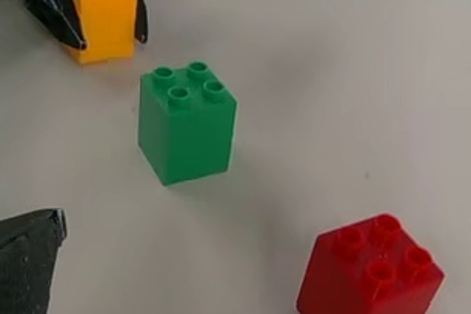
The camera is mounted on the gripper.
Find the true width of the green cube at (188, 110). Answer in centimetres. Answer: Measured across, the green cube at (188, 110) comes to 4.2 cm.
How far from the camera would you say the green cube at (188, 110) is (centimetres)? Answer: The depth of the green cube at (188, 110) is 24.4 cm.
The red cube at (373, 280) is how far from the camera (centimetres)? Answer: The red cube at (373, 280) appears at a camera distance of 18.7 cm.
